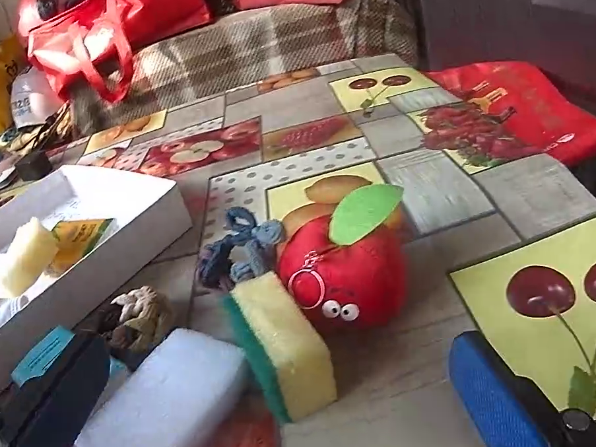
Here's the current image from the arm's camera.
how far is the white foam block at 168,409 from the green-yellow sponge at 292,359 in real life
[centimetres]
6.3 centimetres
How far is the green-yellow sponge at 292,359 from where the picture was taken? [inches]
6.0 inches
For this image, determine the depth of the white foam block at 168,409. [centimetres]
16.2 centimetres
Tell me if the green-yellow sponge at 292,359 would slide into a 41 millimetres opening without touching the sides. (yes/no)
yes
